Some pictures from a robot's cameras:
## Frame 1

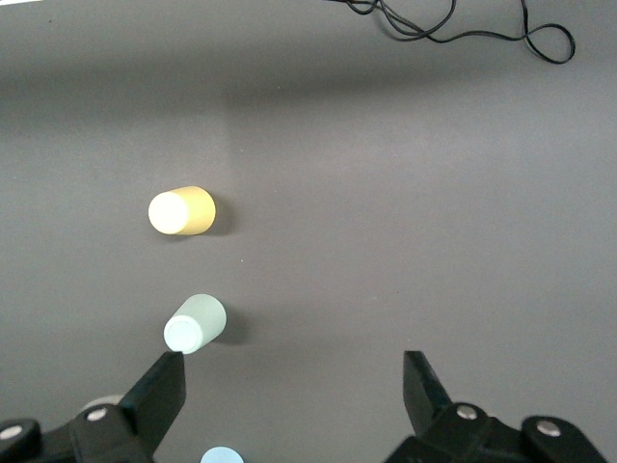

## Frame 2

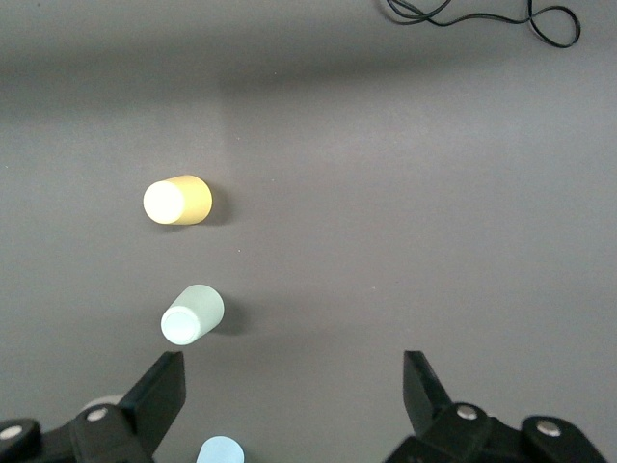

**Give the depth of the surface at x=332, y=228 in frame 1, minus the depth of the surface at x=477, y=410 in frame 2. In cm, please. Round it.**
48 cm

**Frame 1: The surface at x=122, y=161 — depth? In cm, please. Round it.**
58 cm

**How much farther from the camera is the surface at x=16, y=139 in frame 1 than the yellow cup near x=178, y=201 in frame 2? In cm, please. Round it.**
10 cm

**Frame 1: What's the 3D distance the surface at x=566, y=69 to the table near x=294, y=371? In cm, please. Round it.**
62 cm

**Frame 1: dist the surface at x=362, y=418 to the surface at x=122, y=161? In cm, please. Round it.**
57 cm

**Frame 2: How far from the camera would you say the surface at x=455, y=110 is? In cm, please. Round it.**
54 cm

